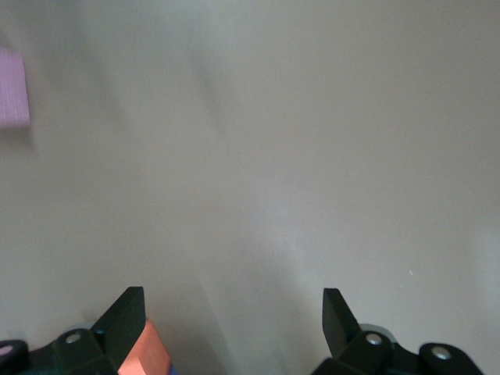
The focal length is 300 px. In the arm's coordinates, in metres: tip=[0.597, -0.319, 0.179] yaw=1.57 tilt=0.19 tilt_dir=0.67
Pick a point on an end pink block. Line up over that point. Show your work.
End pink block: at (14, 111)
Where the gripper would land: (224, 208)
Gap right in the image ≈ -0.190 m
Gap up in the image ≈ 0.110 m
Image right, in the arm's axes = (cos(yaw), sin(yaw)) = (cos(1.57), sin(1.57)) = (0.001, 1.000)
Image up, in the arm's axes = (-sin(yaw), cos(yaw)) = (-1.000, 0.001)
Move = gap right · image right + gap up · image up = -0.190 · (0.001, 1.000) + 0.110 · (-1.000, 0.001) = (-0.110, -0.190) m
New position = tip + move = (0.597, -0.319) + (-0.110, -0.190) = (0.487, -0.509) m
Length of the move = √((-0.110)² + (-0.190)²) = 0.220 m
Lined up before the move (within 0.02 m)? 0.220 ≥ 0.02, so no
